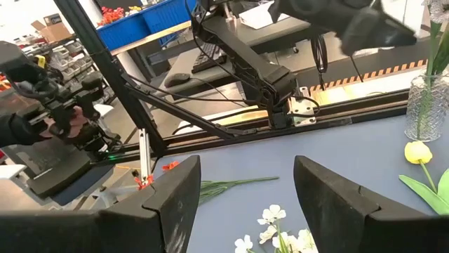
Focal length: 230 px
1. Seen through the back of a slide of this image, which side holds the stem near x=423, y=166, left or right?
left
2. Suppose the picture is reflected across a vertical line. Would the white patterned bloom near x=273, y=213 then sit to the left or right of the stem near x=423, y=166?
right
3. Turned upside down, would this picture show the white patterned bloom near x=273, y=213 on the gripper's left?
yes
